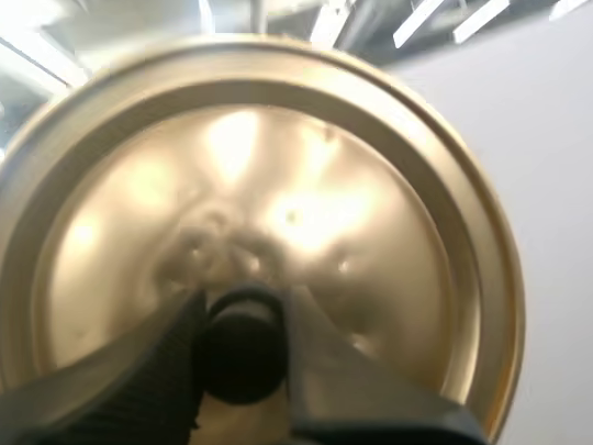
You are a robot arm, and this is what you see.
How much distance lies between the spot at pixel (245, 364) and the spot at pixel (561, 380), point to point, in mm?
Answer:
434
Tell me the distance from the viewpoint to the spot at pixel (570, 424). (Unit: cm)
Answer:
43.0
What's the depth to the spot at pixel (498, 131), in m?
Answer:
0.432
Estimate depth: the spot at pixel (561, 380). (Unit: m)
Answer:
0.428
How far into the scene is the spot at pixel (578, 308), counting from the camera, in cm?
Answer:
43.0
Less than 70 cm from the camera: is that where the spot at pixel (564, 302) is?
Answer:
Yes.
